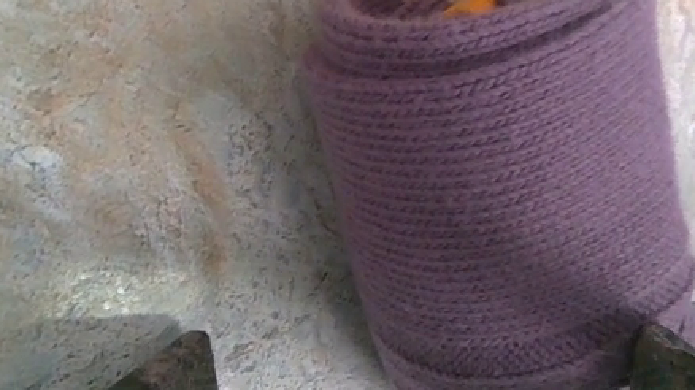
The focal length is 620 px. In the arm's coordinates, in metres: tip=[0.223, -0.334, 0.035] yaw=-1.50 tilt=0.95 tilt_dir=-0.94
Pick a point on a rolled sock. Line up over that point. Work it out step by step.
Rolled sock: at (506, 210)
Where the gripper would land: (422, 361)
Error right in the picture ≈ 0.002 m
Error up in the picture ≈ 0.025 m
Picture right, in the arm's axes = (cos(yaw), sin(yaw)) = (cos(-1.50), sin(-1.50)) = (0.071, -0.997)
Picture up, in the arm's axes = (-sin(yaw), cos(yaw)) = (0.997, 0.071)
Move = error right × picture right + error up × picture up = 0.002 × (0.071, -0.997) + 0.025 × (0.997, 0.071) = (0.025, 0.000) m
Target = tip + move = (0.223, -0.334) + (0.025, 0.000) = (0.248, -0.334) m
Distance to move = √(0.025² + 0.000²) = 0.025 m
Lined up before moving (within 0.02 m)? 0.025 ≥ 0.02, so no
